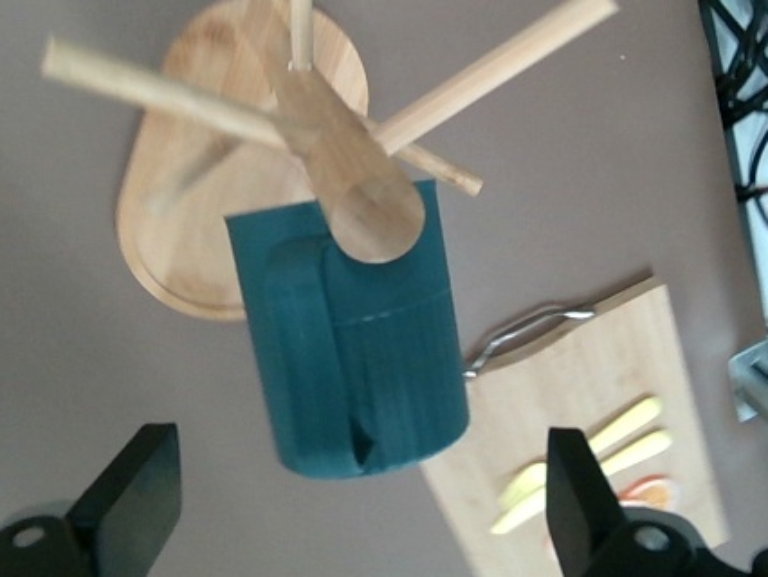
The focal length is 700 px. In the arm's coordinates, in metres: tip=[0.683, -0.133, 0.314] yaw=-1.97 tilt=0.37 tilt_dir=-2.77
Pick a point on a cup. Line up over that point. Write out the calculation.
Cup: at (354, 338)
Where the gripper would land: (323, 353)
Offset right in the image ≈ 0.010 m
Offset up in the image ≈ 0.004 m
Image right, in the arm's axes = (cos(yaw), sin(yaw)) = (cos(-1.97), sin(-1.97)) = (-0.389, -0.921)
Image up, in the arm's axes = (-sin(yaw), cos(yaw)) = (0.921, -0.389)
Move = offset right × image right + offset up × image up = 0.010 × (-0.389, -0.921) + 0.004 × (0.921, -0.389) = (0.000, -0.011) m
New position = tip + move = (0.683, -0.133) + (0.000, -0.011) = (0.683, -0.144) m
Distance to move = √(0.000² + (-0.011)²) = 0.011 m
Lined up to begin with (within 0.02 m)? 0.011 < 0.02, so yes
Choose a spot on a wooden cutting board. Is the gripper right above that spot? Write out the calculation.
Wooden cutting board: at (590, 368)
Where the gripper would land: (323, 353)
Offset right in the image ≈ 0.248 m
Offset up in the image ≈ -0.208 m
Image right, in the arm's axes = (cos(yaw), sin(yaw)) = (cos(-1.97), sin(-1.97)) = (-0.389, -0.921)
Image up, in the arm's axes = (-sin(yaw), cos(yaw)) = (0.921, -0.389)
Move = offset right × image right + offset up × image up = 0.248 × (-0.389, -0.921) + (-0.208) × (0.921, -0.389) = (-0.288, -0.147) m
New position = tip + move = (0.683, -0.133) + (-0.288, -0.147) = (0.395, -0.280) m
Distance to move = √((-0.288)² + (-0.147)²) = 0.323 m
Lined up (within 0.02 m)? 0.323 ≥ 0.02, so no
